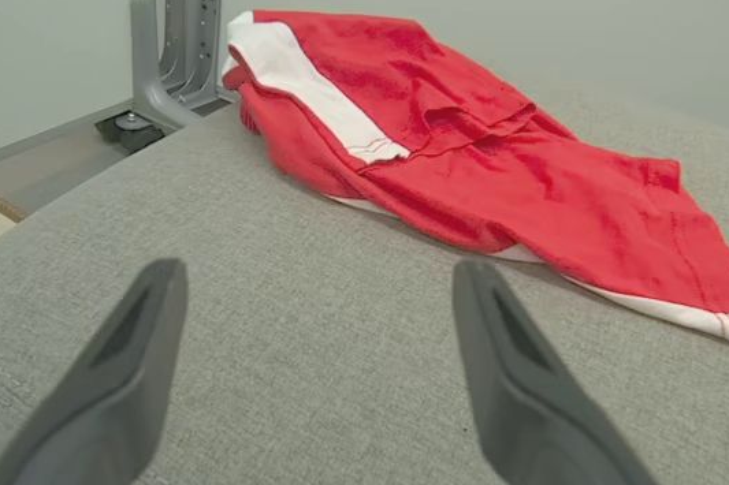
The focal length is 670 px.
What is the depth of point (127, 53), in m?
0.967
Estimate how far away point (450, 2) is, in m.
0.860
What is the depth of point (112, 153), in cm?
102.2
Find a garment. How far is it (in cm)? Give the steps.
Position in the image: (391, 125)
Edges: (230, 55), (727, 246)
Apparent size = sqrt((727 - 230)^2 + (246 - 55)^2) = 532 px
Real size ≈ 27.4 cm
Depth = focal length * real size / apparent size = 670 * 27.4 / 532 = 34.5 cm
